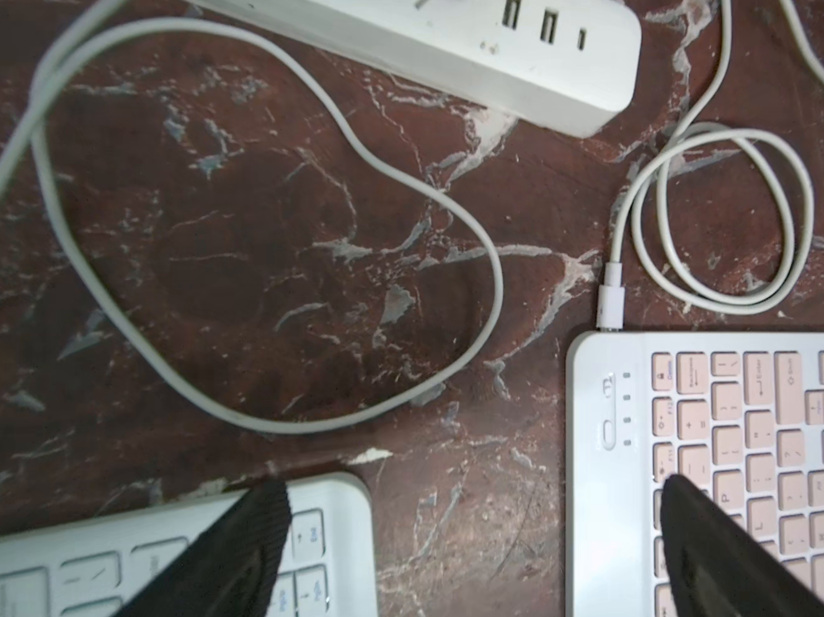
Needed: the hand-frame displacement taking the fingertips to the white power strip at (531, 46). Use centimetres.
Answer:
right: 2.1 cm; up: 8.4 cm; forward: 9.5 cm
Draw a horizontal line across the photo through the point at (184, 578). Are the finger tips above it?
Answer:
yes
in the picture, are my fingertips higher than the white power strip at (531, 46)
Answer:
no
